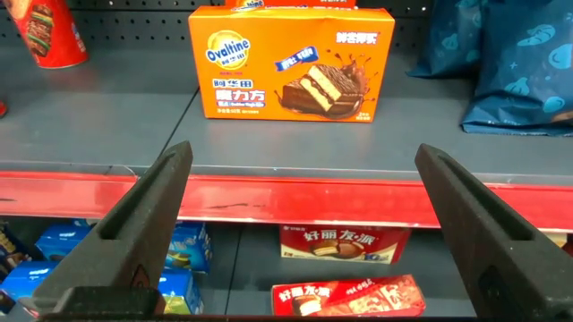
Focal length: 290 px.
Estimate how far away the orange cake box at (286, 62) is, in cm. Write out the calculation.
Actual span ~ 18.5 cm
Edge pixels: (195, 60), (385, 66)
Apparent span = sqrt((385 - 195)**2 + (66 - 60)**2) = 190 px
Depth = focal length * actual span / apparent span = 290 * 18.5 / 190 = 28.2 cm
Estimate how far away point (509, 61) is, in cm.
29.0
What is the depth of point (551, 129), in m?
0.289
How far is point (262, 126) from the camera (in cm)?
30.5
